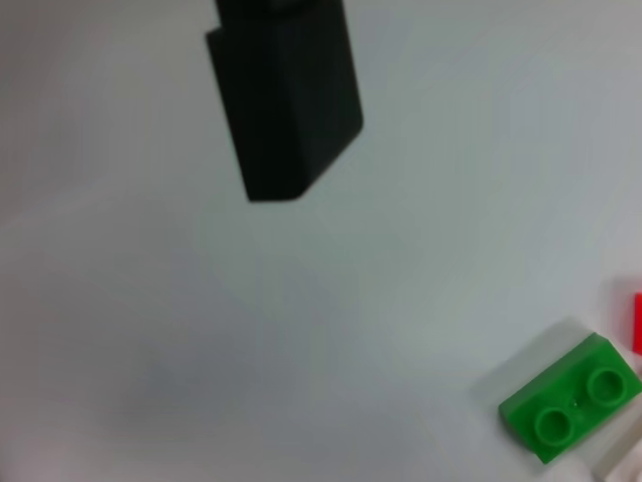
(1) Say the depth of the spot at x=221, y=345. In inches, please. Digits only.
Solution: 7.4
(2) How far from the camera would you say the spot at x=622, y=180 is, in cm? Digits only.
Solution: 18.0
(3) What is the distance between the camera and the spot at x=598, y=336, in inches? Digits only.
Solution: 7.0
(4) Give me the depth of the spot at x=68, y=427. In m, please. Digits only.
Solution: 0.190
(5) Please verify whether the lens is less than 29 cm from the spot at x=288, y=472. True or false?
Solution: True
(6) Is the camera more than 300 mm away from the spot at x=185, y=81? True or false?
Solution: False
